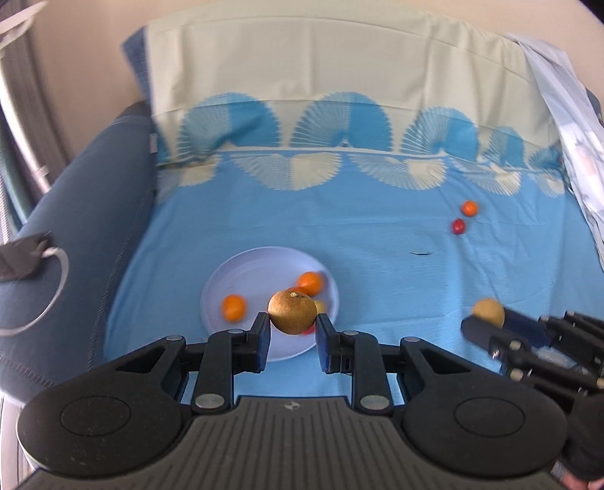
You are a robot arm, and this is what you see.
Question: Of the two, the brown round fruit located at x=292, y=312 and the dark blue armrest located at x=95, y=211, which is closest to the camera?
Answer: the brown round fruit

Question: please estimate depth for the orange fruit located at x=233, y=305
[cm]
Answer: 38 cm

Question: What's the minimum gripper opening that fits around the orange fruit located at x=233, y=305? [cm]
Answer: 3 cm

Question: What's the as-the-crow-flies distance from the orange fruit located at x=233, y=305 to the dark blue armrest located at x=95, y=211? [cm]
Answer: 29 cm

